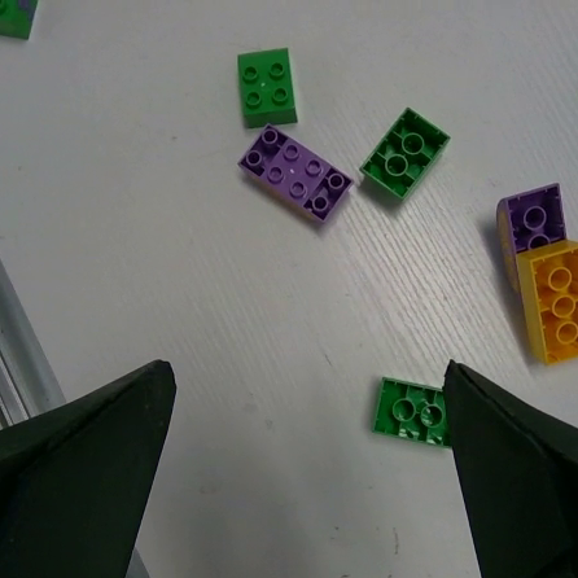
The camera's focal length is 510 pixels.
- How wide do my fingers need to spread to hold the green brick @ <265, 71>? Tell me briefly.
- Roughly 1.3 inches.
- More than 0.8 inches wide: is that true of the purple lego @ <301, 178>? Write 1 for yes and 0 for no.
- 1
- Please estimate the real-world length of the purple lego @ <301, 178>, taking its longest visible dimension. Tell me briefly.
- That's around 2.5 inches.
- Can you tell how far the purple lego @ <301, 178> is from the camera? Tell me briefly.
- The purple lego @ <301, 178> sits about 11.8 inches away.
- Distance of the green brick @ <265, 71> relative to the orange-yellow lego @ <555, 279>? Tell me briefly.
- Best guess: 8.3 inches.
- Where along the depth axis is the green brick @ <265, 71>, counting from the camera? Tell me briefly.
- I'd say 12.1 inches.
